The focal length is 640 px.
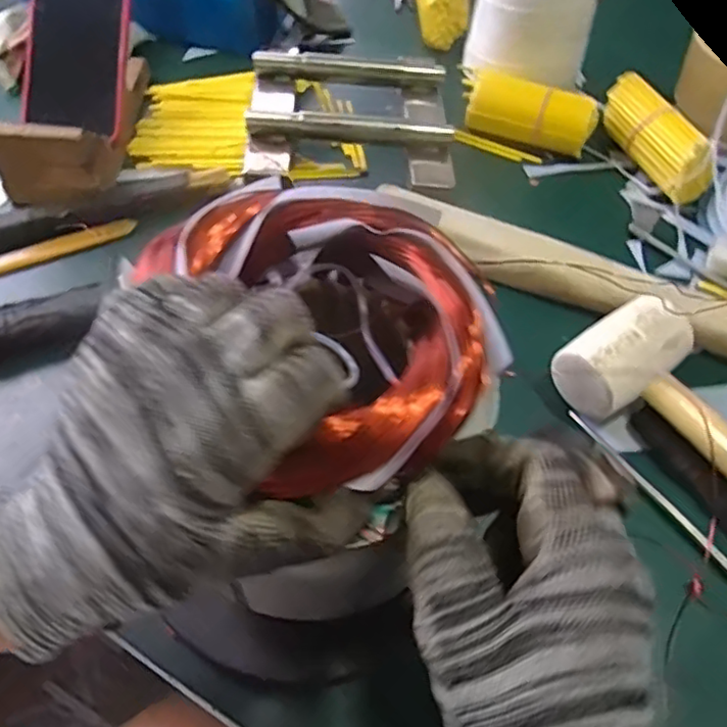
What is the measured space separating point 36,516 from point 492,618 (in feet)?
0.474

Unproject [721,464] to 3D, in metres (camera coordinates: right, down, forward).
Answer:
(0.223, 0.063, 0.394)

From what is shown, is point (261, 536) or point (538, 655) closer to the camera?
point (538, 655)

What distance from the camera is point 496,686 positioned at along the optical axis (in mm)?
173

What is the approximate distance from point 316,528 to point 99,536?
0.065 m

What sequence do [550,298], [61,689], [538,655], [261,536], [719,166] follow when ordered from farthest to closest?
1. [61,689]
2. [719,166]
3. [550,298]
4. [261,536]
5. [538,655]

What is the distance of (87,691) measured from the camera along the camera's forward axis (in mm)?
1013

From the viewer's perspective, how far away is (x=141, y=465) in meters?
0.187

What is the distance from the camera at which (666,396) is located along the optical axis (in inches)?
16.28

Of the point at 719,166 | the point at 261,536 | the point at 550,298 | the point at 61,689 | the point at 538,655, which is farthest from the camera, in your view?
the point at 61,689

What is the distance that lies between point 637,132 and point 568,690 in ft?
1.785

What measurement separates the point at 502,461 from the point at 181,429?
0.107m

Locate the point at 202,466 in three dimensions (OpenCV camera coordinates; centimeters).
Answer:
(-4.5, 2.9, 17.9)

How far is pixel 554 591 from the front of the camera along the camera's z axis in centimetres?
18.2

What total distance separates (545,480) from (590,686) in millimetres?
60

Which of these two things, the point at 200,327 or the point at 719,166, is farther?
the point at 719,166

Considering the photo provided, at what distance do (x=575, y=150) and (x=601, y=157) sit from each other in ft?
0.091

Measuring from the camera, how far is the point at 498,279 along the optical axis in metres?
0.489

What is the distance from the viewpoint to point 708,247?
527mm

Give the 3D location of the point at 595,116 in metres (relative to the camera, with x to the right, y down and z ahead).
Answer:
(0.210, -0.222, 0.575)

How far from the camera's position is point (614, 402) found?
0.403 m

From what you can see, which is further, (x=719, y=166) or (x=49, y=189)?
(x=719, y=166)

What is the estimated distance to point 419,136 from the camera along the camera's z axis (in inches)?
21.83
